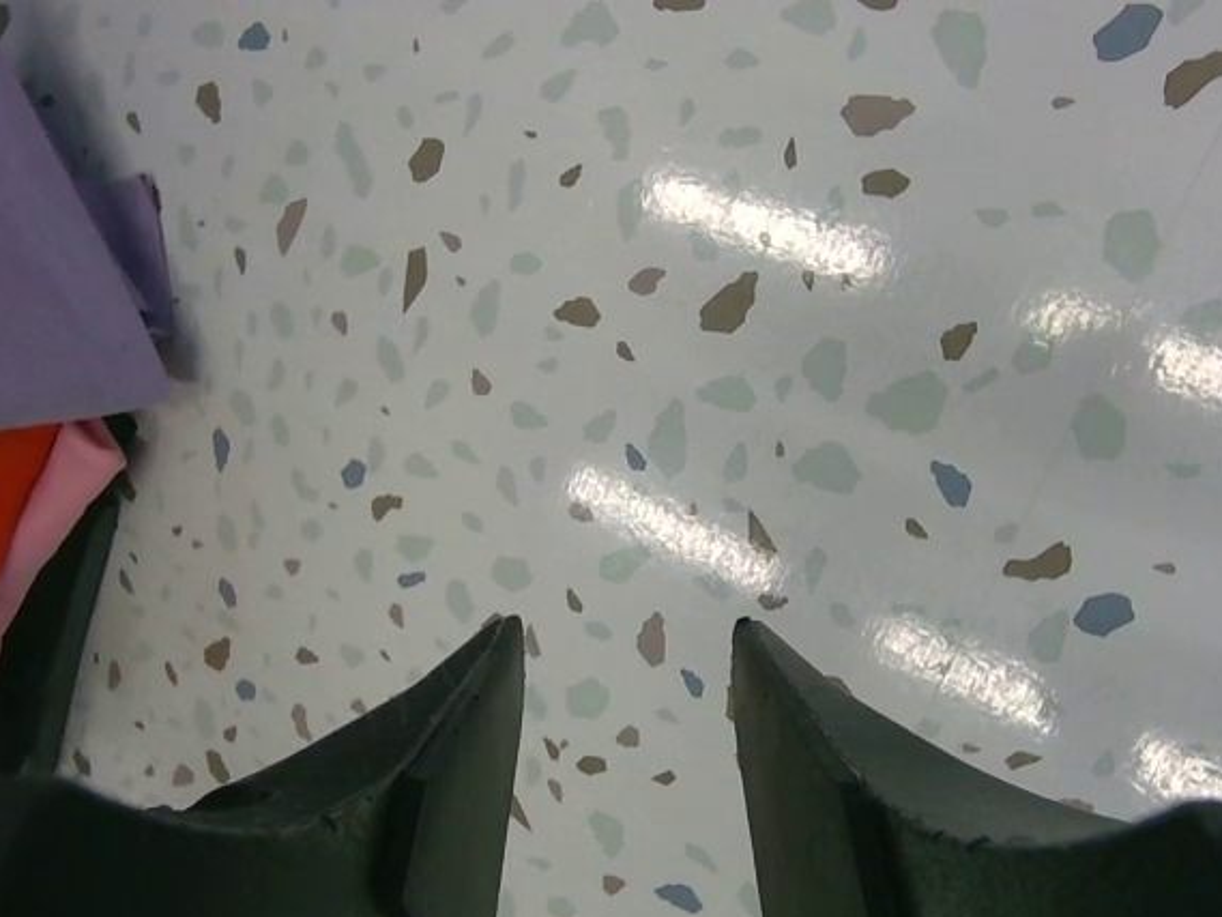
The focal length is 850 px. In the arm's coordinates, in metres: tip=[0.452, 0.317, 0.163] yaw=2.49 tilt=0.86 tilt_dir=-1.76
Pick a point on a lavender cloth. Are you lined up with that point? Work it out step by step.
Lavender cloth: pixel (37, 327)
Going straight down, the gripper lands at: (835, 532)
Offset right in the image ~ -0.331 m
Offset up in the image ~ 0.077 m
Image right, in the arm's axes = (cos(yaw), sin(yaw)) = (cos(2.49), sin(2.49)) = (-0.795, 0.606)
Image up, in the arm's axes = (-sin(yaw), cos(yaw)) = (-0.606, -0.795)
Move = offset right * image right + offset up * image up = -0.331 * (-0.795, 0.606) + 0.077 * (-0.606, -0.795) = (0.216, -0.262) m
Target = tip + move = (0.452, 0.317) + (0.216, -0.262) = (0.668, 0.055) m
Length of the move = sqrt(0.216**2 + (-0.262)**2) = 0.340 m
Lined up (within 0.02 m)? 0.340 >= 0.02, so no
